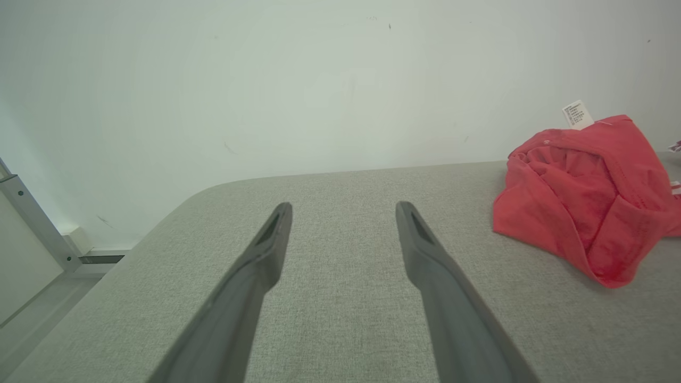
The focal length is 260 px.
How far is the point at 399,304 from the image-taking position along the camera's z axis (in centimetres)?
22.6

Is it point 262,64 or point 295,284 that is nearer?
point 295,284

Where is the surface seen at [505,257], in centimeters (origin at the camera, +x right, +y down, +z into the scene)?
(16.4, 5.4, 25.5)

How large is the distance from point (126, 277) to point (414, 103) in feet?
1.984

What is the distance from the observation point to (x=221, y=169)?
0.670m

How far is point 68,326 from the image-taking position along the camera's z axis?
249 millimetres

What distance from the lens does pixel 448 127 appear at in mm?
613

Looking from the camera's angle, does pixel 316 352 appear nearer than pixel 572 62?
Yes

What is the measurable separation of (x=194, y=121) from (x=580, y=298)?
2.441 ft

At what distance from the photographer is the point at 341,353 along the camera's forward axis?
0.652 ft

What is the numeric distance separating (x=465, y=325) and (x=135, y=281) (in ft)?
1.181

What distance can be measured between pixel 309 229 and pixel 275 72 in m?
0.415

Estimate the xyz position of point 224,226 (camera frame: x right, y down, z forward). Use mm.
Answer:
(-163, 34, 362)

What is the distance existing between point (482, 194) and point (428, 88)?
0.328 metres

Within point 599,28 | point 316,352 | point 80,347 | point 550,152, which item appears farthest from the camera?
point 599,28

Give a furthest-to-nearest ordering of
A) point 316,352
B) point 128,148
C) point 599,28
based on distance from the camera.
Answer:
1. point 128,148
2. point 599,28
3. point 316,352

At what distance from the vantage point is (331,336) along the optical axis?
21.0 centimetres

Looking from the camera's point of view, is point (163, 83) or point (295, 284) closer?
point (295, 284)

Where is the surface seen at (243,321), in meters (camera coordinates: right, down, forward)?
(-0.025, 0.030, 0.065)

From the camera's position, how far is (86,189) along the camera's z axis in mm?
704

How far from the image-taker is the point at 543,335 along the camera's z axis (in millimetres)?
192

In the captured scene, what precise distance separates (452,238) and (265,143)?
1.656 feet

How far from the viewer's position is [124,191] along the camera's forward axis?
0.704 meters
